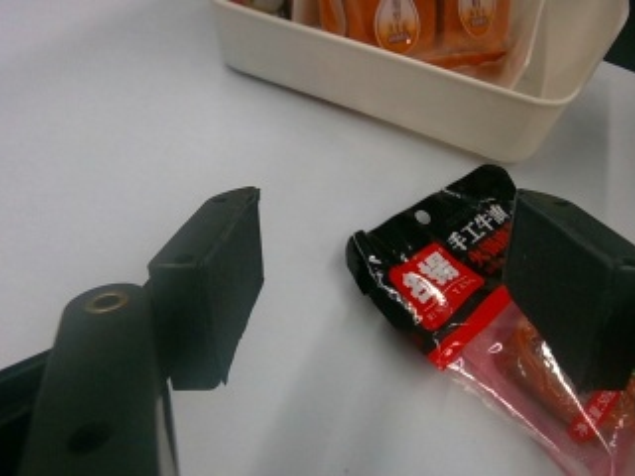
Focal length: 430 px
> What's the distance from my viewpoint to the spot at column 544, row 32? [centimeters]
About 29.2 centimeters
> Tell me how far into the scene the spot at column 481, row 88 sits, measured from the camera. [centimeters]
About 21.6 centimeters
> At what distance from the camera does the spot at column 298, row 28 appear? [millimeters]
About 237 millimeters
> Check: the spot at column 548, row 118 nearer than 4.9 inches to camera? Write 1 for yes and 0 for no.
0
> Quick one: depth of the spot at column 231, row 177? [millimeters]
About 235 millimeters
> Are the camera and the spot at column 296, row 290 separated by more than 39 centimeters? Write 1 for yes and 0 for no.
0
